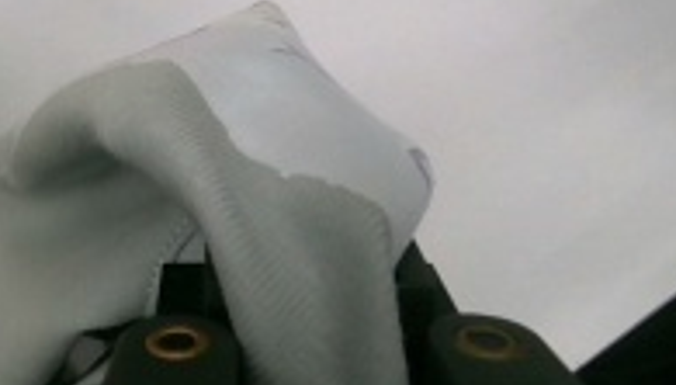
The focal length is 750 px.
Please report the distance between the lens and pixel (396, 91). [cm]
45.3 centimetres
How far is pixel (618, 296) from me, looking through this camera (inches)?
18.5 inches
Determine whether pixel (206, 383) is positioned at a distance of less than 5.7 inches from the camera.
yes
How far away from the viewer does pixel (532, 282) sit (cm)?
46.0 centimetres
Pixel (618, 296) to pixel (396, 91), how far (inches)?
6.9 inches
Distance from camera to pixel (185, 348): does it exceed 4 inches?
no
